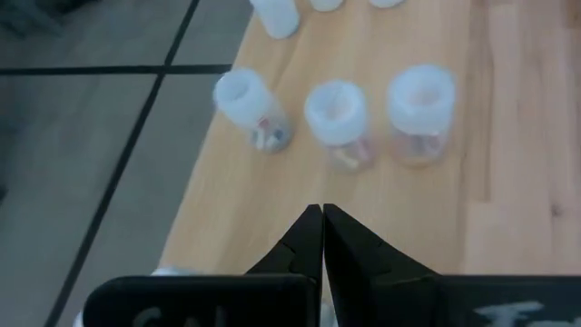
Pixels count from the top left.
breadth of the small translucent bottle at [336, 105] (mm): 33
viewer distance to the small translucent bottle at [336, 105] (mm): 152
